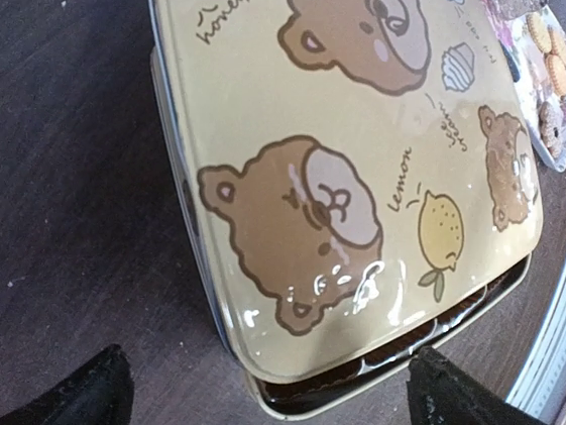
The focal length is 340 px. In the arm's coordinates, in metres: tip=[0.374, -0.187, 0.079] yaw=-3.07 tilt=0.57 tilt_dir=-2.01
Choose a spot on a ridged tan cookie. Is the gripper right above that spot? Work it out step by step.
Ridged tan cookie: at (537, 27)
Where the gripper would land: (267, 367)
Offset right in the picture ≈ 0.334 m
Offset up in the picture ≈ 0.254 m
Picture right, in the arm's axes = (cos(yaw), sin(yaw)) = (cos(-3.07), sin(-3.07)) = (-0.997, -0.072)
Picture up, in the arm's axes = (-sin(yaw), cos(yaw)) = (0.072, -0.997)
Move = offset right × picture right + offset up × picture up = 0.334 × (-0.997, -0.072) + 0.254 × (0.072, -0.997) = (-0.315, -0.277) m
Goal = tip + move = (0.374, -0.187) + (-0.315, -0.277) = (0.059, -0.464) m
Length of the move = √((-0.315)² + (-0.277)²) = 0.419 m
Lined up (within 0.02 m)? 0.419 ≥ 0.02, so no
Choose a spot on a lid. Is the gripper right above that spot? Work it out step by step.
Lid: at (360, 162)
Where the gripper would land: (267, 367)
Offset right in the picture ≈ 0.031 m
Offset up in the picture ≈ 0.065 m
Picture right, in the arm's axes = (cos(yaw), sin(yaw)) = (cos(-3.07), sin(-3.07)) = (-0.997, -0.072)
Picture up, in the arm's axes = (-sin(yaw), cos(yaw)) = (0.072, -0.997)
Move = offset right × picture right + offset up × picture up = 0.031 × (-0.997, -0.072) + 0.065 × (0.072, -0.997) = (-0.026, -0.067) m
Goal = tip + move = (0.374, -0.187) + (-0.026, -0.067) = (0.348, -0.254) m
Length of the move = √((-0.026)² + (-0.067)²) = 0.072 m
Lined up (within 0.02 m)? 0.072 ≥ 0.02, so no
